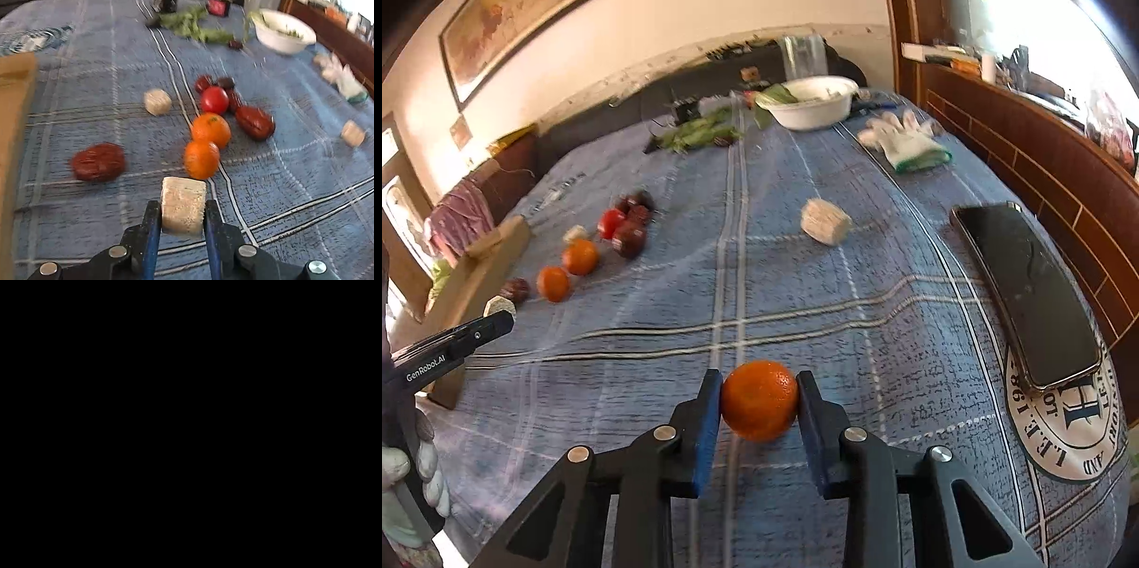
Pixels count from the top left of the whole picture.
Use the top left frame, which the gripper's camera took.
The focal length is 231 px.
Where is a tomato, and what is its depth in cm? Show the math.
Location: (214, 99)
Edge pixels: (199, 100), (229, 100)
Size in pixels = 229 - 199 = 30 px
Physical size ~ 3.1 cm
Distance from the camera = focal length * physical size / size in pixels = 231 * 3.1 / 30 = 23.9 cm
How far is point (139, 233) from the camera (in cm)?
8.9
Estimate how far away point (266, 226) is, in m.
0.165
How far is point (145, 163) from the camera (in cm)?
19.0
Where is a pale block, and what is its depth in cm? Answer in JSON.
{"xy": [183, 211], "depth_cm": 10.2}
